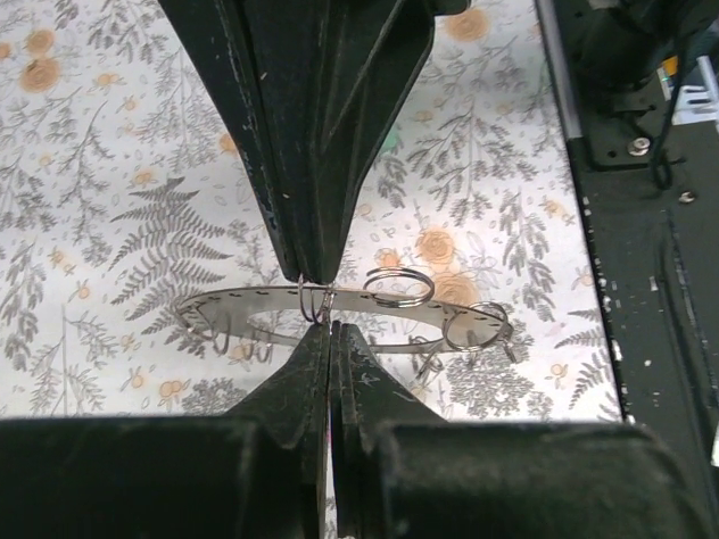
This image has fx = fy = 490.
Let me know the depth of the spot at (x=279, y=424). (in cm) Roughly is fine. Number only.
7
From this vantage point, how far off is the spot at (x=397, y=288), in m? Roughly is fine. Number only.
0.38
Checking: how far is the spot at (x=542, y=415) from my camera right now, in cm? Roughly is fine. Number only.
34
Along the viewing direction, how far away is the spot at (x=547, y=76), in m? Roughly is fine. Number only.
0.43
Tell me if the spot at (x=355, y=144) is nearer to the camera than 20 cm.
Yes
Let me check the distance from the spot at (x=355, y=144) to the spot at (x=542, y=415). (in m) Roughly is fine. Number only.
0.28
